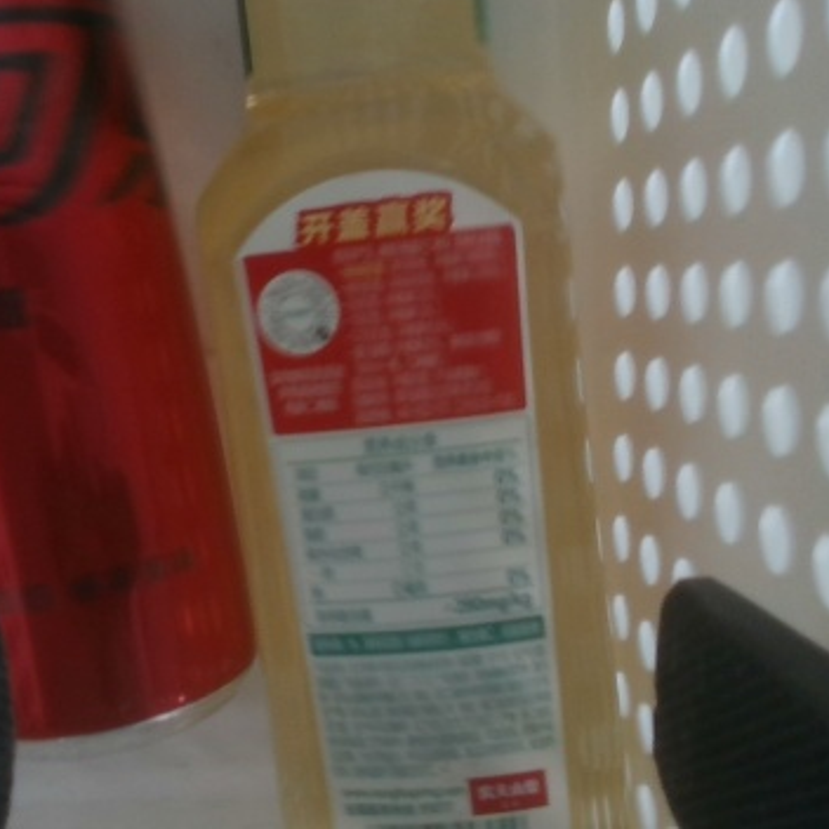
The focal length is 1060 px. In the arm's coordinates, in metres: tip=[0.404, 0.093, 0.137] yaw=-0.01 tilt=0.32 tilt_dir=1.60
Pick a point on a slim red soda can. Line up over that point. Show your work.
Slim red soda can: pixel (20, 274)
Going straight down, the gripper lands at: (336, 588)
Gap right in the image ≈ -0.050 m
Gap up in the image ≈ 0.051 m
Image right, in the arm's axes = (cos(yaw), sin(yaw)) = (cos(-0.01), sin(-0.01)) = (1.000, -0.010)
Image up, in the arm's axes = (-sin(yaw), cos(yaw)) = (0.010, 1.000)
Move = gap right × image right + gap up × image up = -0.050 × (1.000, -0.010) + 0.051 × (0.010, 1.000) = (-0.049, 0.051) m
Target = tip + move = (0.404, 0.093) + (-0.049, 0.051) = (0.355, 0.144) m
Length of the move = √((-0.049)² + 0.051²) = 0.071 m
Lined up already (within 0.02 m)? 0.071 ≥ 0.02, so no
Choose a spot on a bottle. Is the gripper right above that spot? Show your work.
Bottle: pixel (387, 241)
Going straight down, the gripper lands at: (336, 588)
Gap right in the image ≈ 0.009 m
Gap up in the image ≈ 0.053 m
Image right, in the arm's axes = (cos(yaw), sin(yaw)) = (cos(-0.01), sin(-0.01)) = (1.000, -0.010)
Image up, in the arm's axes = (-sin(yaw), cos(yaw)) = (0.010, 1.000)
Move = gap right × image right + gap up × image up = 0.009 × (1.000, -0.010) + 0.053 × (0.010, 1.000) = (0.010, 0.053) m
Target = tip + move = (0.404, 0.093) + (0.010, 0.053) = (0.414, 0.146) m
Length of the move = √(0.010² + 0.053²) = 0.054 m
Lined up (within 0.02 m)? 0.054 ≥ 0.02, so no
